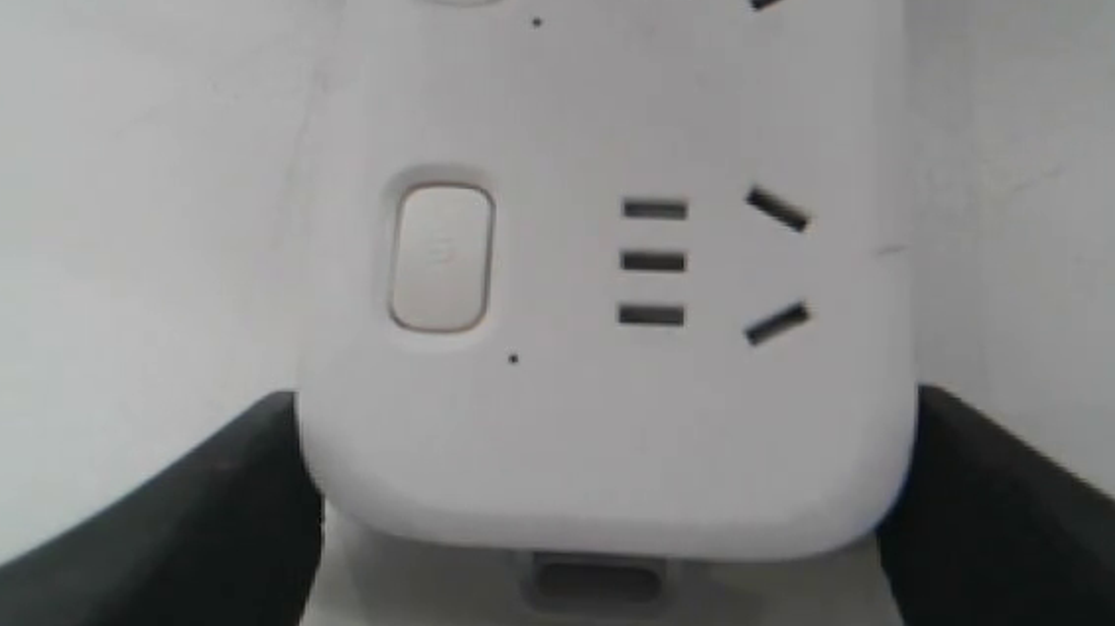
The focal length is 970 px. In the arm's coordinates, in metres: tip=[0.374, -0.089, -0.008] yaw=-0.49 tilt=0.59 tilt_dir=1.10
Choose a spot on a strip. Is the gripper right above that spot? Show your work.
Strip: at (599, 402)
Where the gripper would land: (608, 498)
Error right in the picture ≈ -0.001 m
Error up in the picture ≈ 0.011 m
Picture right, in the arm's axes = (cos(yaw), sin(yaw)) = (cos(-0.49), sin(-0.49)) = (0.882, -0.471)
Picture up, in the arm's axes = (-sin(yaw), cos(yaw)) = (0.471, 0.882)
Move = error right × picture right + error up × picture up = -0.001 × (0.882, -0.471) + 0.011 × (0.471, 0.882) = (0.004, 0.010) m
Target = tip + move = (0.374, -0.089) + (0.004, 0.010) = (0.378, -0.079) m
Distance to move = √(0.004² + 0.010²) = 0.011 m
Lined up (within 0.02 m)? 0.011 < 0.02, so yes
